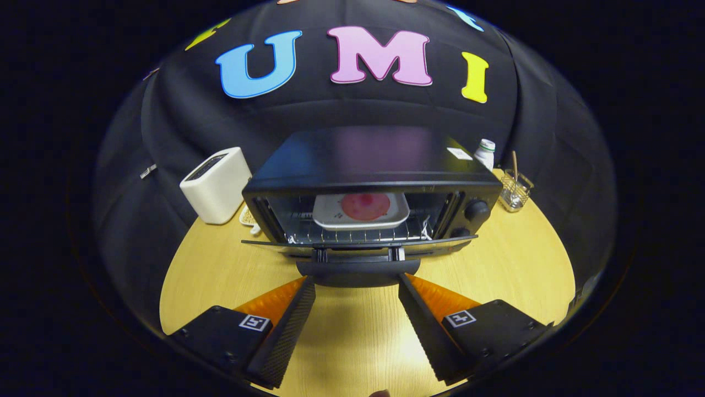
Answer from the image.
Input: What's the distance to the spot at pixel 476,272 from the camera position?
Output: 27.1 centimetres from the camera.
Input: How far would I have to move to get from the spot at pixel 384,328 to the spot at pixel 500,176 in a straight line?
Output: Roughly 73.9 centimetres in a straight line.
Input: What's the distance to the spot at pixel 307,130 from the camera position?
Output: Approximately 33.4 centimetres.
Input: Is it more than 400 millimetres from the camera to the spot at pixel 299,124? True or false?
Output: true
